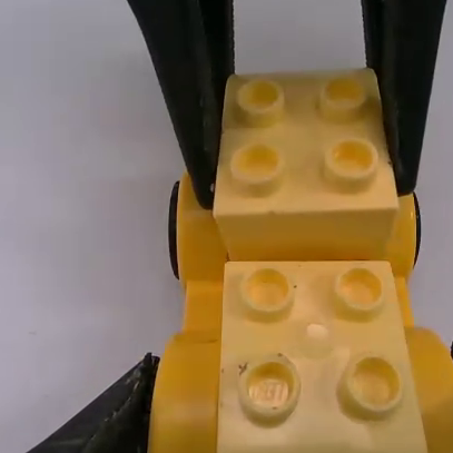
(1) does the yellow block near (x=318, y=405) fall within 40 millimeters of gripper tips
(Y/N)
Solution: Y.
